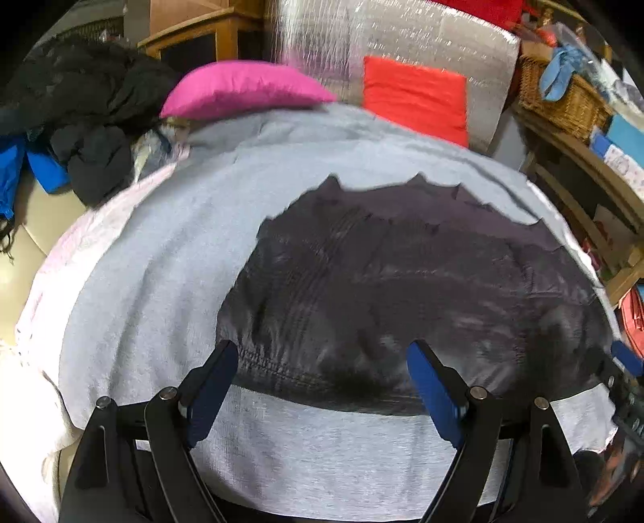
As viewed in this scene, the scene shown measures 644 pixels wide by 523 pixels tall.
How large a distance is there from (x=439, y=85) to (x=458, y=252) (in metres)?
0.81

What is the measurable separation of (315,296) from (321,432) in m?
0.11

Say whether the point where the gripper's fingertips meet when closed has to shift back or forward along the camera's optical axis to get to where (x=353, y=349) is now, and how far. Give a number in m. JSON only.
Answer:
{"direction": "forward", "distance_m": 0.031}

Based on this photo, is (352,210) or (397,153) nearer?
(352,210)

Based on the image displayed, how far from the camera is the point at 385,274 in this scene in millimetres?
203

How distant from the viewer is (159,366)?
18.3 cm

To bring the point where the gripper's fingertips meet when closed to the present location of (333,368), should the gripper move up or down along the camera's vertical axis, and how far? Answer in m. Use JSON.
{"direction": "down", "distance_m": 0.027}

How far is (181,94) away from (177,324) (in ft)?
1.57

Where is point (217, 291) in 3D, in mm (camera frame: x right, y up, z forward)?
(-107, -16, 240)

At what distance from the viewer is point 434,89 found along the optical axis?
615 millimetres

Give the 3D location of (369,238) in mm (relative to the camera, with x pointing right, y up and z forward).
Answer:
(48, 37, 239)

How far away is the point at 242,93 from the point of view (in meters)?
0.40

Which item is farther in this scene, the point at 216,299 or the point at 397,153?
the point at 397,153

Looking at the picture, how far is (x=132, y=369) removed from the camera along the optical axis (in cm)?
17.6

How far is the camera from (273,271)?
20.3cm

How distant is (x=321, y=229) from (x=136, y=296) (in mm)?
227

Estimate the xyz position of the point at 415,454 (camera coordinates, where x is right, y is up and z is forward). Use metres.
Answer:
(0.080, -0.152, 0.158)

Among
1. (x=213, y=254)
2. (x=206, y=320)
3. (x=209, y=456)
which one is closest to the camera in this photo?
(x=209, y=456)

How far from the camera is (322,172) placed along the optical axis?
40.6 centimetres

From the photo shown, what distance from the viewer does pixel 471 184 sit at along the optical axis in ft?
1.44

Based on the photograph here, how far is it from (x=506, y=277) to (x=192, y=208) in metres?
0.42

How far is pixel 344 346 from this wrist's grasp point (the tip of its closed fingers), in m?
0.04

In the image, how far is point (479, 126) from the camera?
72.9cm

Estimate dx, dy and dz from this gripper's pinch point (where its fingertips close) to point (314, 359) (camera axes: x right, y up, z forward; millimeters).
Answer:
(-4, -22, 30)

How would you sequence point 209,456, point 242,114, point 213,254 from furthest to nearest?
point 242,114 → point 213,254 → point 209,456

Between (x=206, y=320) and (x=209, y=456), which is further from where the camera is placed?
(x=206, y=320)
